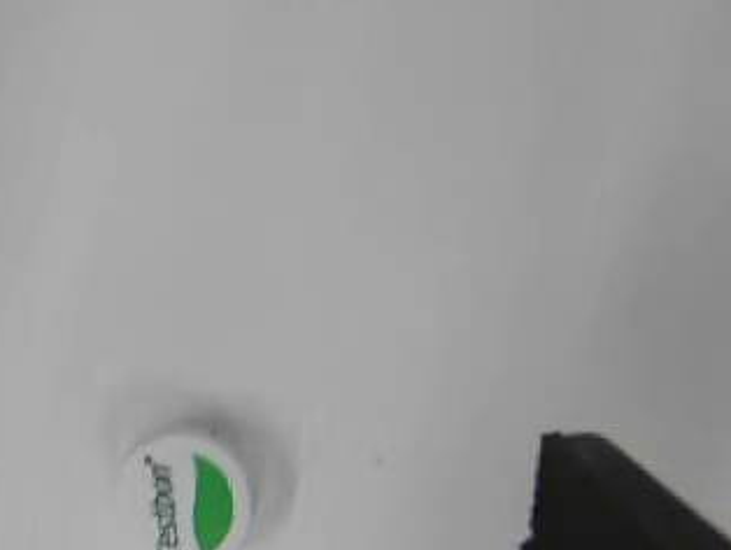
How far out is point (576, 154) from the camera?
0.829ft

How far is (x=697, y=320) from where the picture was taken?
0.256 m

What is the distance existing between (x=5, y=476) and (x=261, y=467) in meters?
0.056

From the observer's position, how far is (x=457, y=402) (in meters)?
0.252

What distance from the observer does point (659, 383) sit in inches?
10.07

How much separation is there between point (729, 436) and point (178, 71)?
144 mm

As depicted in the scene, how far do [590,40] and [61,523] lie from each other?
15.5 centimetres

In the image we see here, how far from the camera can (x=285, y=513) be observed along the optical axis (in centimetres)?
25.0

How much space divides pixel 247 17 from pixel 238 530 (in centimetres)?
11.1

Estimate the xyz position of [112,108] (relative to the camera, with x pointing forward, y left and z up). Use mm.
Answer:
(245, 55, 36)

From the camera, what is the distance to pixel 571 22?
0.251 meters

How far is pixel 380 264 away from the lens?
0.250 metres

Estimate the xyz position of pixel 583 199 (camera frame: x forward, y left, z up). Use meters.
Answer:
(0.253, -0.047, 0.016)

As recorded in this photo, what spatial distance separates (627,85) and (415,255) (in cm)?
5.8

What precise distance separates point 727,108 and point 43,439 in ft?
0.540

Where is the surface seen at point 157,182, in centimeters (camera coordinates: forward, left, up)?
(24.6, 4.5, 2.0)

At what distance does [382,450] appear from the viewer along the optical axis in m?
0.251

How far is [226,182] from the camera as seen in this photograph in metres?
0.247
